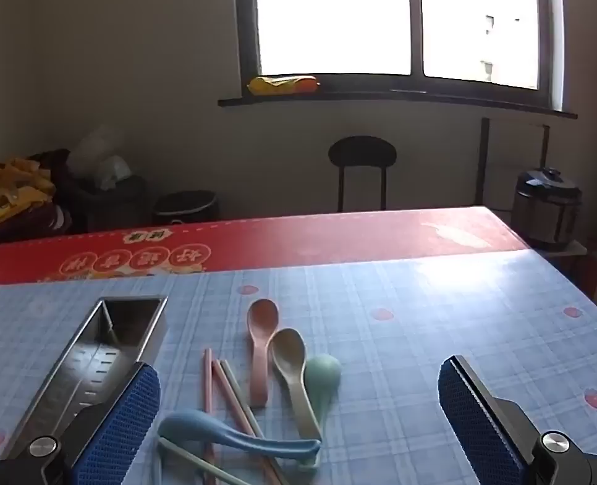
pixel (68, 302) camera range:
494 mm
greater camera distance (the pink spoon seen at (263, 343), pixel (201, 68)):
pixel (201, 68)
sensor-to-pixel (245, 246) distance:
634 mm
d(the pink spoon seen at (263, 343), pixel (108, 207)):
987 mm
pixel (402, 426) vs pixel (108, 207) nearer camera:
pixel (402, 426)
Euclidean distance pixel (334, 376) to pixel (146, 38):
1367 mm
